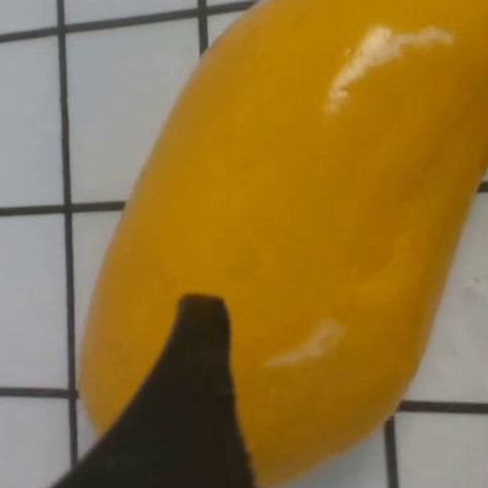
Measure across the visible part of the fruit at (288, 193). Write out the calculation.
Physical size ≈ 6.3 cm
Opposite edges: (165, 124), (444, 282)
Apparent size = √((444 - 165)² + (282 - 124)²) = 321 px
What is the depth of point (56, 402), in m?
0.206
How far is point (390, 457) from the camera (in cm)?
17.6
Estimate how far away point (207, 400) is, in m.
0.083
